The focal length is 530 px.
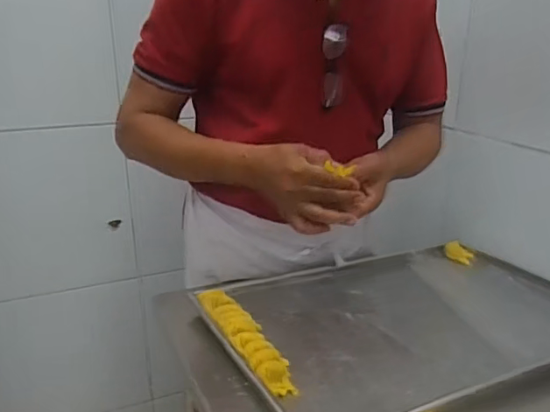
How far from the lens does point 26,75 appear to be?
3.817 feet

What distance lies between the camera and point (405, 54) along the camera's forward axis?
3.118 feet

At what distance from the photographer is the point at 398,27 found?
0.92 m

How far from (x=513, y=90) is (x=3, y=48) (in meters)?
1.03

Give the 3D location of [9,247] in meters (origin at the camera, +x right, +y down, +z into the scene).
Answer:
(-0.628, 0.099, 1.250)

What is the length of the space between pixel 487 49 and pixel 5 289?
1208 mm

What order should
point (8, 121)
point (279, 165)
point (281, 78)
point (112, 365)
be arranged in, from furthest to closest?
1. point (112, 365)
2. point (8, 121)
3. point (281, 78)
4. point (279, 165)

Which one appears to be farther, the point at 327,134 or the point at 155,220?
the point at 155,220

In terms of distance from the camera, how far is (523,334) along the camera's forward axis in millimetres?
822

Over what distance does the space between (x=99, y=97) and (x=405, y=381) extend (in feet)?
3.03

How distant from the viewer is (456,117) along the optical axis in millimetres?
1195

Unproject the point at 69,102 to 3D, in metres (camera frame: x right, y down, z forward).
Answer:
(-0.459, -0.228, 1.217)

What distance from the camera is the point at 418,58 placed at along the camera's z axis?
1023 mm

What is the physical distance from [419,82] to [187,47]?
0.45m

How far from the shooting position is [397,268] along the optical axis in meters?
1.02

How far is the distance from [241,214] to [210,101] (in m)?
0.20

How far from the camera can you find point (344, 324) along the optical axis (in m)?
0.84

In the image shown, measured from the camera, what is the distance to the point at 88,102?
123.2 centimetres

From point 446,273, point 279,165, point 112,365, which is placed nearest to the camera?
point 279,165

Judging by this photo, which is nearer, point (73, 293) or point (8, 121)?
point (8, 121)

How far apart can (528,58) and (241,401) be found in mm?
840

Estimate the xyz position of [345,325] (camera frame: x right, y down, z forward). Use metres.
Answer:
(0.113, 0.192, 0.836)

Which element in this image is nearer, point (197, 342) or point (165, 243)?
point (197, 342)
